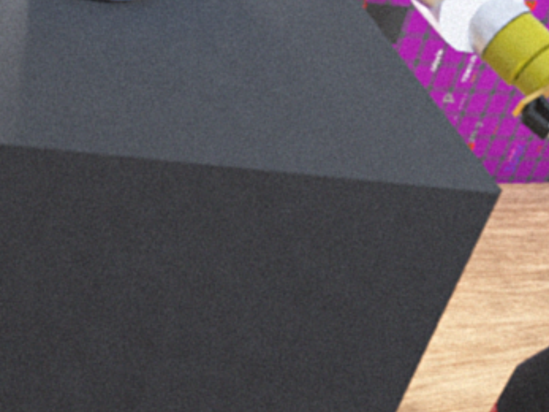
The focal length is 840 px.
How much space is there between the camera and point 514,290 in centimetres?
115.3

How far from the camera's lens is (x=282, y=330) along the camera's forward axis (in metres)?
0.399

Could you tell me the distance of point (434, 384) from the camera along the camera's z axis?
94.9cm

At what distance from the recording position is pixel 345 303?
39.8 centimetres

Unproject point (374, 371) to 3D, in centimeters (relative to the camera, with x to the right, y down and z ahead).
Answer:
(5.2, 8.5, 43.1)

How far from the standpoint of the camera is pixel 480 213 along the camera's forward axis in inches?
15.10

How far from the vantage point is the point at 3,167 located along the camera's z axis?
12.50 inches

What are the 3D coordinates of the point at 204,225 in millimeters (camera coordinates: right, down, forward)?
(-29, 8, 354)

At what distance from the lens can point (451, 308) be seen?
1.082 meters

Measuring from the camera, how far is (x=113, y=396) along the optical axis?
401 mm

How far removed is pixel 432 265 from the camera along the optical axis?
39.6 cm
